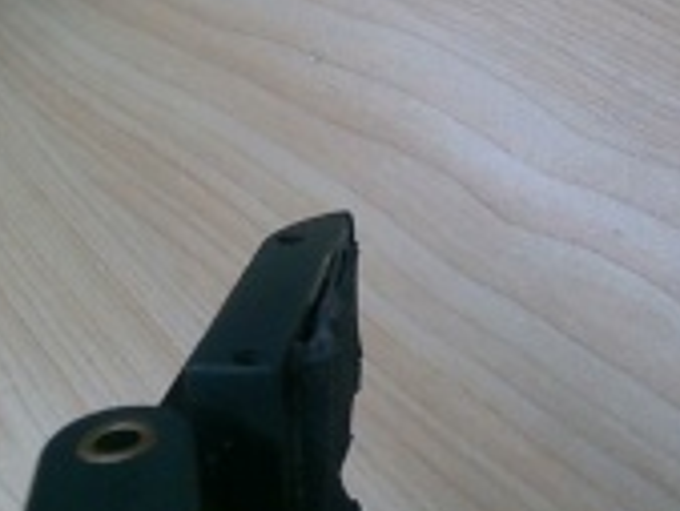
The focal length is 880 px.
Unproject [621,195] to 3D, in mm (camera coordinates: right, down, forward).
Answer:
(61, -13, 184)

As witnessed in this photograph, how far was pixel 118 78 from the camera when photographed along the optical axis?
0.800 ft

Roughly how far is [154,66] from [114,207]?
43 mm

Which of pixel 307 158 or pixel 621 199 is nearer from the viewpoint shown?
pixel 621 199

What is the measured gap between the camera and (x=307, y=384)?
7.7 cm

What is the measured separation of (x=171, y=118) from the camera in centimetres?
23.2

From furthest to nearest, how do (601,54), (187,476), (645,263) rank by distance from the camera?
(601,54) → (645,263) → (187,476)

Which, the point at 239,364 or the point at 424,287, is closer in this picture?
the point at 239,364

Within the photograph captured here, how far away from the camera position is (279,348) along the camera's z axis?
7.5 centimetres

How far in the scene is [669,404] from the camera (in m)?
0.162

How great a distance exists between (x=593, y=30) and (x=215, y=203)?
101 mm

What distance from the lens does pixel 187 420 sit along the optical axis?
0.073 m

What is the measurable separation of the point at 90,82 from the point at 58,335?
7.3cm

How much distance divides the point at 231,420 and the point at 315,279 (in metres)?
0.019

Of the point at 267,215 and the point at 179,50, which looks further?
the point at 179,50

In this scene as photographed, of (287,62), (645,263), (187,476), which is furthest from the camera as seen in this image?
(287,62)

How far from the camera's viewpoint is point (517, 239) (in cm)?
18.7

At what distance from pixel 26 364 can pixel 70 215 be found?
0.038 metres

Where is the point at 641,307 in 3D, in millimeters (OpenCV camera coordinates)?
(62, 11, 172)

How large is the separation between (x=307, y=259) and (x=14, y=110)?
0.599ft

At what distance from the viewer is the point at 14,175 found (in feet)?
0.782

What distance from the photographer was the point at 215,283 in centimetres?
20.5

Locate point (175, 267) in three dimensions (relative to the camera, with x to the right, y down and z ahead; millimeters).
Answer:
(-37, 3, 211)
